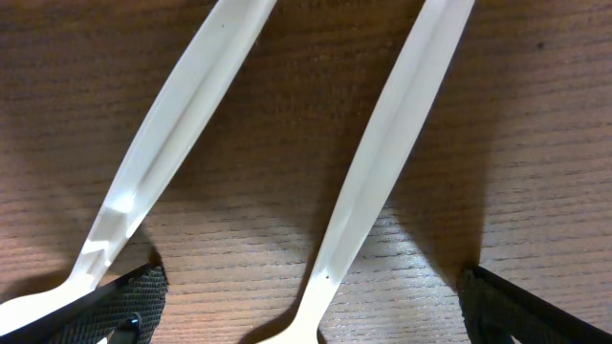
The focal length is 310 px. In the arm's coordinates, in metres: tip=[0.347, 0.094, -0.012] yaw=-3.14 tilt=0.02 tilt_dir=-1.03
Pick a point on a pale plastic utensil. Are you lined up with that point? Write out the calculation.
Pale plastic utensil: at (404, 103)
Where the gripper would land: (305, 280)
Gap right in the picture ≈ 0.022 m
Gap up in the picture ≈ 0.056 m
Picture right, in the arm's axes = (cos(yaw), sin(yaw)) = (cos(-3.14), sin(-3.14)) = (-1.000, -0.002)
Picture up, in the arm's axes = (-sin(yaw), cos(yaw)) = (0.002, -1.000)
Move = gap right · picture right + gap up · picture up = 0.022 · (-1.000, -0.002) + 0.056 · (0.002, -1.000) = (-0.022, -0.056) m
New position = tip + move = (0.347, 0.094) + (-0.022, -0.056) = (0.325, 0.038) m
Length of the move = √((-0.022)² + (-0.056)²) = 0.060 m
Lined up (within 0.02 m)? 0.060 ≥ 0.02, so no
